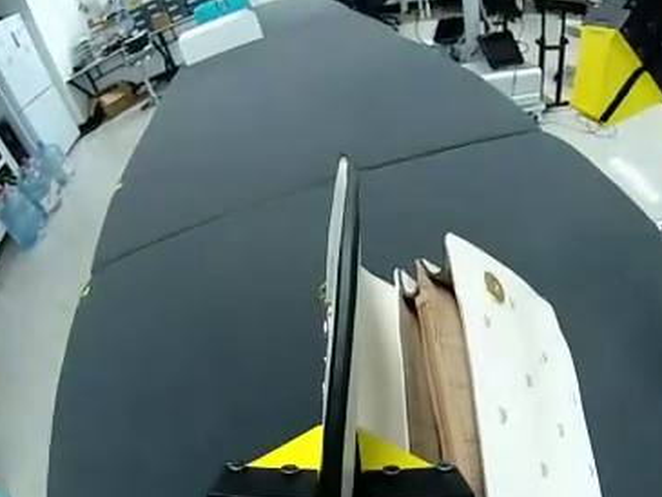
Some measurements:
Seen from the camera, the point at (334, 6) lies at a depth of 148 cm.
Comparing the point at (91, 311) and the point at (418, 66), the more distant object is the point at (418, 66).
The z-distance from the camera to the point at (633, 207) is 34 cm.
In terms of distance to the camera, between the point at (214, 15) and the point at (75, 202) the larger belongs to the point at (75, 202).
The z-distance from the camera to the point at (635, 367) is 23 cm.
